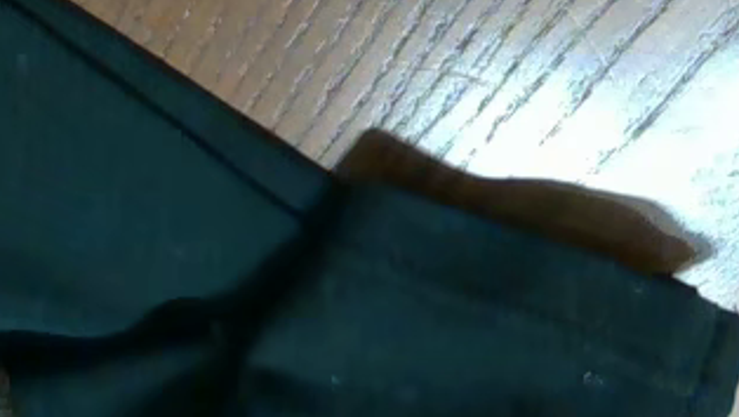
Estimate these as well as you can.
What's the distance to point (394, 326) from the camera position?
Answer:
approximately 17.1 centimeters
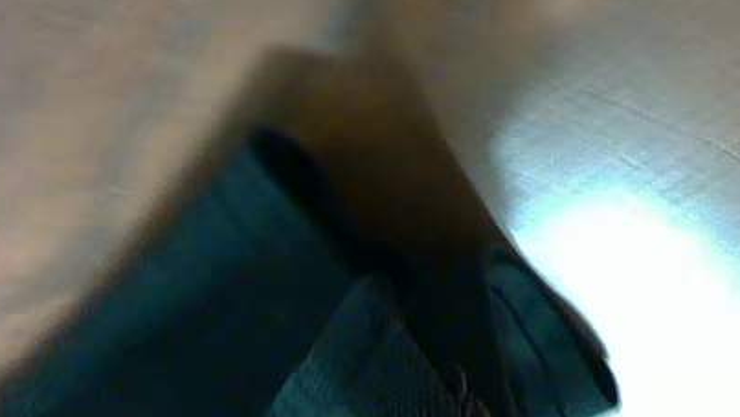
What's the distance to point (314, 259) from the camera position?
Answer:
approximately 16.4 centimeters
